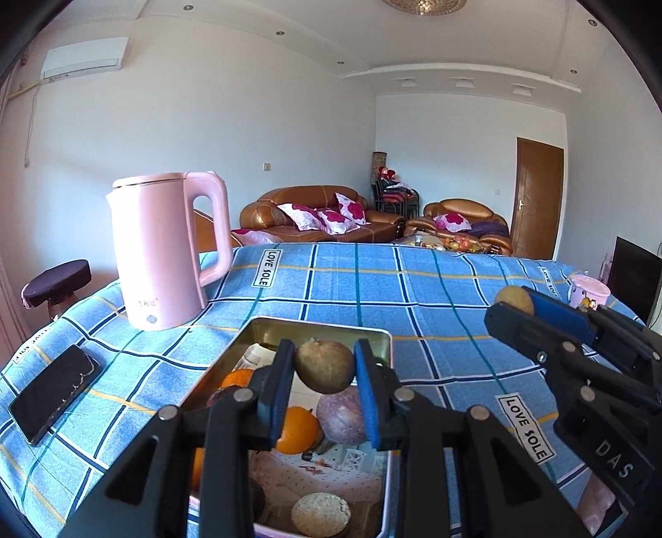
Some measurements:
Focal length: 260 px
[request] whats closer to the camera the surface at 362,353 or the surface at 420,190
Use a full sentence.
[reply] Of the two, the surface at 362,353 and the surface at 420,190, the one nearest the camera is the surface at 362,353.
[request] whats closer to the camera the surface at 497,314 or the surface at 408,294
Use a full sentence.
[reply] Between the surface at 408,294 and the surface at 497,314, the nearer to the camera turns out to be the surface at 497,314.
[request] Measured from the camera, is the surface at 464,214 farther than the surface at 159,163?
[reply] yes
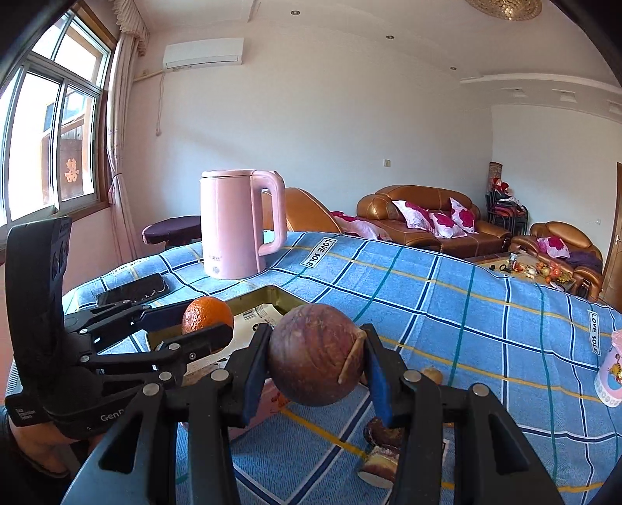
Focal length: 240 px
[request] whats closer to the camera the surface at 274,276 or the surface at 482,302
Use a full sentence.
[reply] Of the two, the surface at 274,276 and the surface at 482,302, the one nearest the camera is the surface at 482,302.
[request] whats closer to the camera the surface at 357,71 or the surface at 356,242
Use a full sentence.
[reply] Between the surface at 356,242 and the surface at 357,71, the nearer to the camera turns out to be the surface at 356,242.
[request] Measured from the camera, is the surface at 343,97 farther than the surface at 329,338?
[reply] yes
